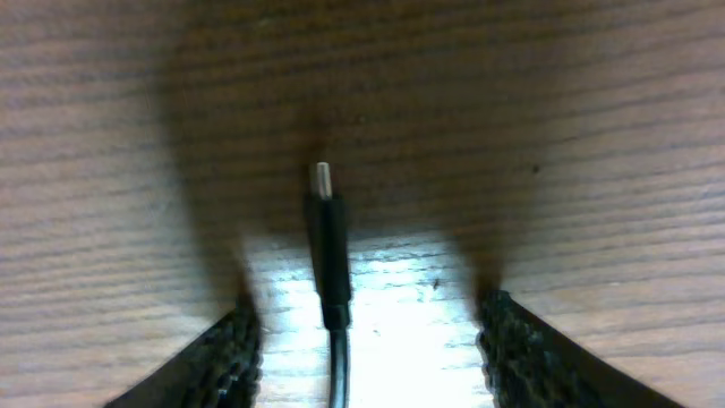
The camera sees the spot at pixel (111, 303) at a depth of nine centimetres.
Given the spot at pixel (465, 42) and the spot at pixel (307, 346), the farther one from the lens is the spot at pixel (307, 346).
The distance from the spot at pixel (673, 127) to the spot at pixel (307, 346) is ten centimetres.
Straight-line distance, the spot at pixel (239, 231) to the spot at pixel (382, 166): four centimetres.
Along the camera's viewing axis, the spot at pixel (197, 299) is nine centimetres out.
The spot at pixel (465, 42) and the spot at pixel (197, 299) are eight centimetres apart.
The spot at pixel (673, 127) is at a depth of eight centimetres.
